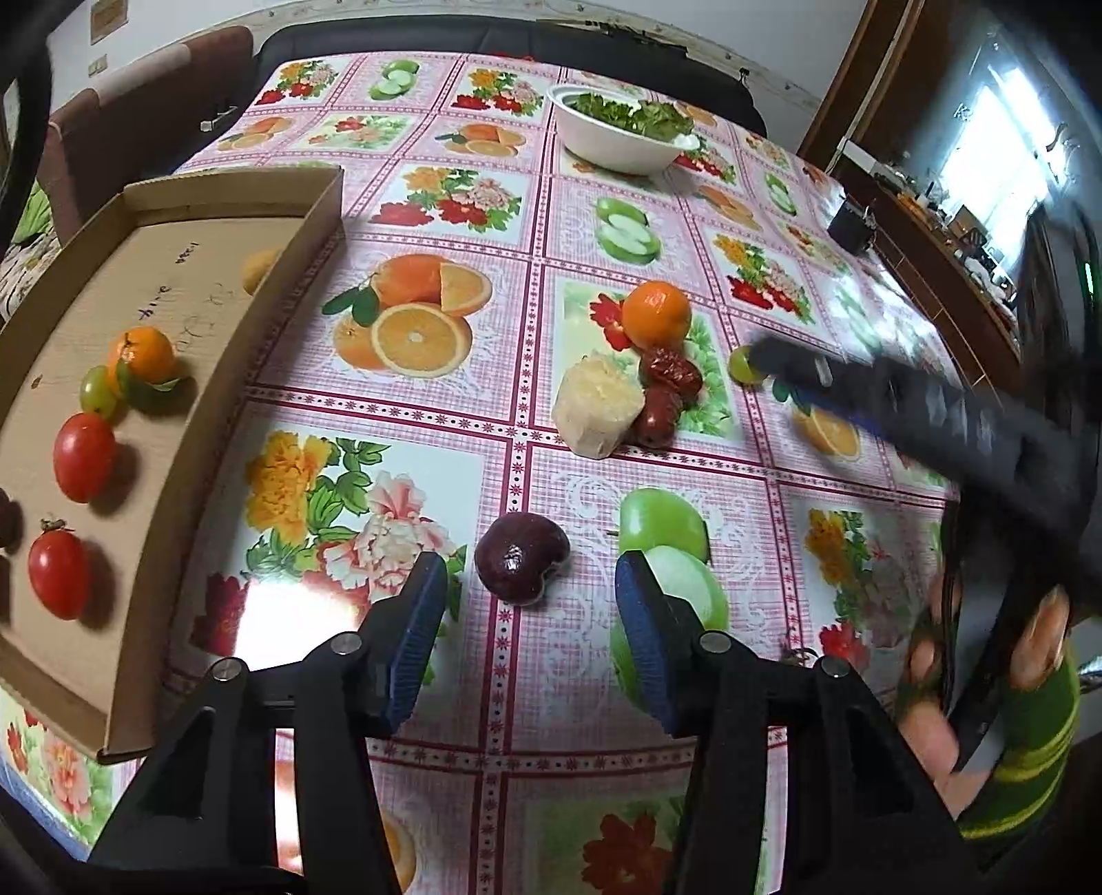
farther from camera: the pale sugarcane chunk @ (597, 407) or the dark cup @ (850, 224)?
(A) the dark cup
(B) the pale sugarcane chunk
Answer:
(A)
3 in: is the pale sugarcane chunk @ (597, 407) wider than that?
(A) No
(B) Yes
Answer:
(A)
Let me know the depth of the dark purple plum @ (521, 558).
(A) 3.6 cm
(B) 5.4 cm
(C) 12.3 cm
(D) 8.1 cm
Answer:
(C)
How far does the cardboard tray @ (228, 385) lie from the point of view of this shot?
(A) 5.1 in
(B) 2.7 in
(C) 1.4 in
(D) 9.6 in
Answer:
(A)
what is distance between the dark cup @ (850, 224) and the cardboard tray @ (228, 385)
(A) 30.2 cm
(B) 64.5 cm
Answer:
(B)
